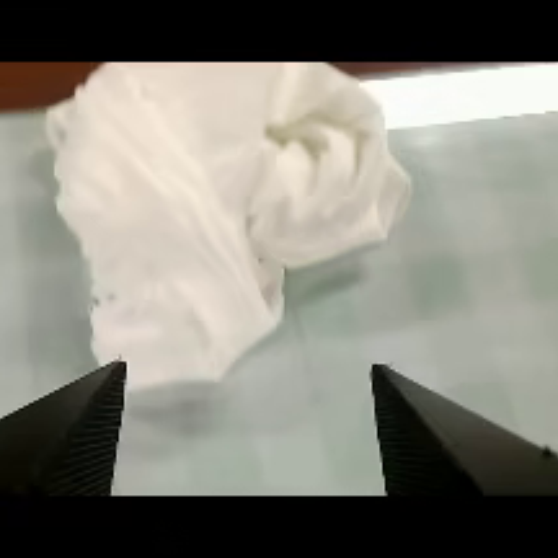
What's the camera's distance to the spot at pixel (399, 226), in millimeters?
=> Looks like 401 mm.
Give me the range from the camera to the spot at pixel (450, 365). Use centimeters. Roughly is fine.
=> It's roughly 37 cm from the lens.
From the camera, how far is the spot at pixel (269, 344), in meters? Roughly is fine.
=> Somewhere near 0.36 m.
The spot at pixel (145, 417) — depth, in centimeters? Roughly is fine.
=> Its depth is about 34 cm.
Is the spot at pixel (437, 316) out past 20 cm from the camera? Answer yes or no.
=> yes
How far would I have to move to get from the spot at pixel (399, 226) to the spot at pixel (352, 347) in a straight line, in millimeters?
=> roughly 88 mm
